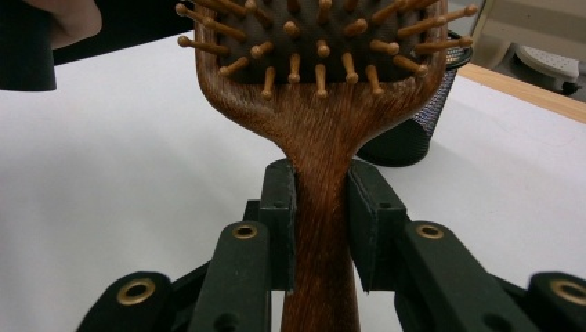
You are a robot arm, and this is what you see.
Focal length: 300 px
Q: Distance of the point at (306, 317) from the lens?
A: approximately 0.083 m
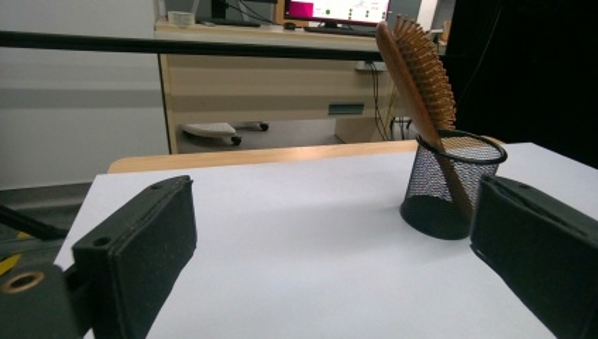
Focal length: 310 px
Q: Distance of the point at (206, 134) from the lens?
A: approximately 1.970 m
